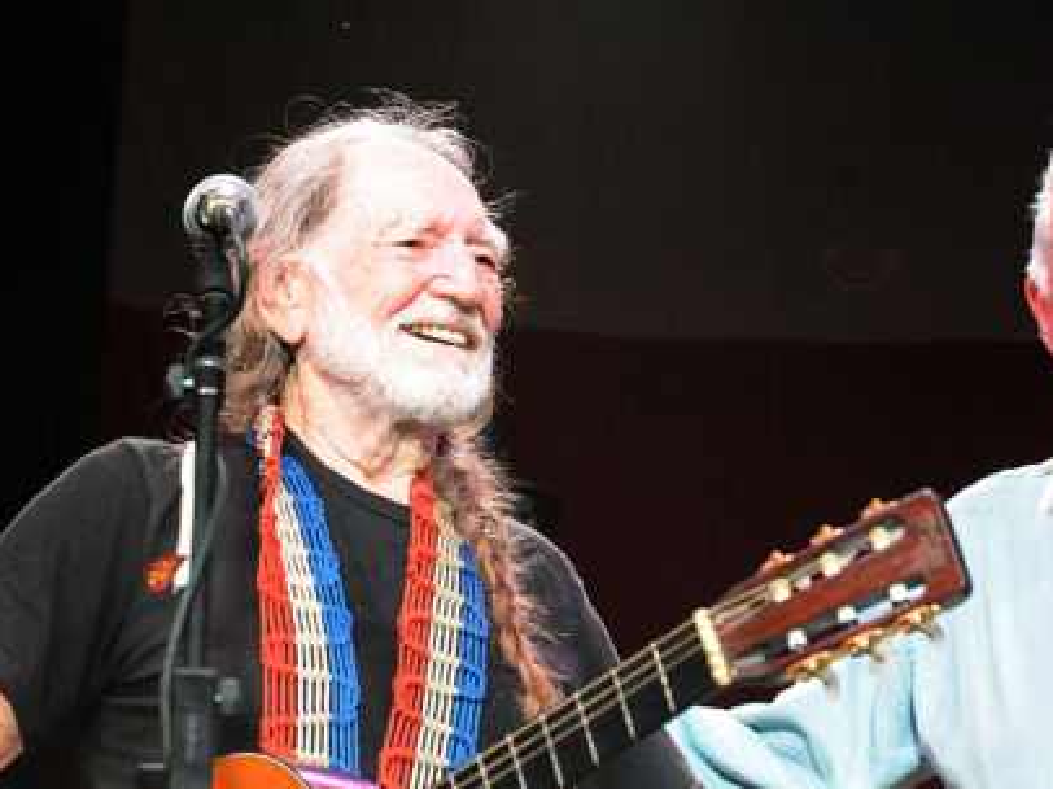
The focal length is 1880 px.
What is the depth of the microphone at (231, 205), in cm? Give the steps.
Edge pixels: (182, 208), (259, 207)
Physical size parallel to the image plane ≈ 9.3 cm
Size in pixels = √((259 - 182)² + (208 - 207)²) = 77 px
Distance from the camera = focal length × physical size / size in pixels = 1880 × 9.3 / 77 = 227.1 cm
